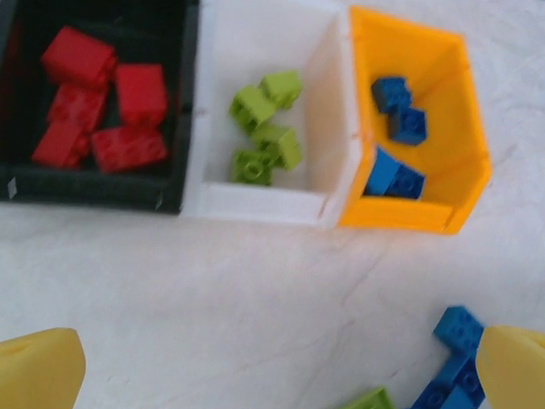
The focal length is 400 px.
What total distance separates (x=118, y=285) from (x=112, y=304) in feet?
0.045

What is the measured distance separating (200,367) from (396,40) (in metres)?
0.320

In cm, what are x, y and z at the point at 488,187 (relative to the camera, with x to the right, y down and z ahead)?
(23.2, -1.8, 42.0)

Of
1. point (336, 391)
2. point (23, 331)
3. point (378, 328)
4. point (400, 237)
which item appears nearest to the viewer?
point (23, 331)

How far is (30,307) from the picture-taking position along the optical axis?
26.3cm

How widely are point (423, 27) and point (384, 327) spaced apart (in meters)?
0.267

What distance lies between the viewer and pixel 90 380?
0.852 ft

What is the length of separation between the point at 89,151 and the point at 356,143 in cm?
19.5

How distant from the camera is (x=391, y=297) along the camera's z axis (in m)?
0.345

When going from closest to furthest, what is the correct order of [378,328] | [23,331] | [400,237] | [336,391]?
1. [23,331]
2. [336,391]
3. [378,328]
4. [400,237]

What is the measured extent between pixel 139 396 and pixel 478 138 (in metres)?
0.326

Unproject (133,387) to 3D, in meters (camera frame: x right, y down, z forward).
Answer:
(-0.094, 0.123, 0.267)

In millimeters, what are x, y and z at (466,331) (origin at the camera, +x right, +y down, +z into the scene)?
(166, 109, 335)

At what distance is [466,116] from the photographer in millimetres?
338

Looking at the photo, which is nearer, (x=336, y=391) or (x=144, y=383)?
(x=144, y=383)

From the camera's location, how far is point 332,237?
0.346m

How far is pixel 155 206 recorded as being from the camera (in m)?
0.273

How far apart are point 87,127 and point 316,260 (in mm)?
206

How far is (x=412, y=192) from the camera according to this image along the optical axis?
0.358m

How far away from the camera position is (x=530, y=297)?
392 mm

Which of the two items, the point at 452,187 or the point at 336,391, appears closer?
the point at 336,391

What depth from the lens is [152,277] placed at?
0.957 ft

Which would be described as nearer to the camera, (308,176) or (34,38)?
(34,38)
